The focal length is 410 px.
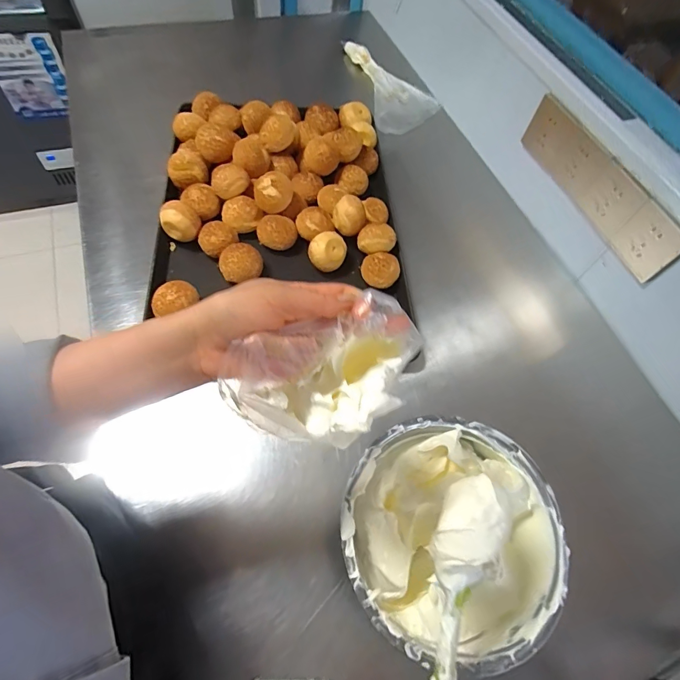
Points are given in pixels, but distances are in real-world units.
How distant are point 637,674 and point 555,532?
198mm

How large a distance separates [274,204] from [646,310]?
604mm

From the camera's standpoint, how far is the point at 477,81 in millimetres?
897

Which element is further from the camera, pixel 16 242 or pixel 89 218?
pixel 16 242

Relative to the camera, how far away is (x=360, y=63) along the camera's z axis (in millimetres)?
918

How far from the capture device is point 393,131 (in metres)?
0.856

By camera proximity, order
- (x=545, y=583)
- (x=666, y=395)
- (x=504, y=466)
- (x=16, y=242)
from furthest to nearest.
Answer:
(x=16, y=242) > (x=666, y=395) > (x=504, y=466) > (x=545, y=583)

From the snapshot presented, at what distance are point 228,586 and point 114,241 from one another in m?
0.541

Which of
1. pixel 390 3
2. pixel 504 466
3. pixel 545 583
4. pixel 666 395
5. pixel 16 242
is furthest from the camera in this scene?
pixel 16 242

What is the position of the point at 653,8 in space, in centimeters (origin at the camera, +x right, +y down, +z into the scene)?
(105.8, -112.0, 137.1)

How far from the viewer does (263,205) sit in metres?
0.663

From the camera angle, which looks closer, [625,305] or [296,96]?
[625,305]

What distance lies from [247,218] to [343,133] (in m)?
0.231

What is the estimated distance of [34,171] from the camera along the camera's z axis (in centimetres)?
139.6

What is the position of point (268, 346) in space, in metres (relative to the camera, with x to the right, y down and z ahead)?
(-0.045, 0.004, 0.254)

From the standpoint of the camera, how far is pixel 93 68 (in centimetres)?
95.6

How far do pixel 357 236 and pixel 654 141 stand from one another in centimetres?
44.6

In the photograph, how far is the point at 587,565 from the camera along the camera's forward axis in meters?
0.730

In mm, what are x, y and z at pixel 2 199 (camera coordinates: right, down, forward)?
(-1184, -495, 1427)

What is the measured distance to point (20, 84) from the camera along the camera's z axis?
114.0 cm

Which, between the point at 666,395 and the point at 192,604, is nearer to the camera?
the point at 192,604

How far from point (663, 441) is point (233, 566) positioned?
75.9 centimetres

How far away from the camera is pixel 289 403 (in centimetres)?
30.6
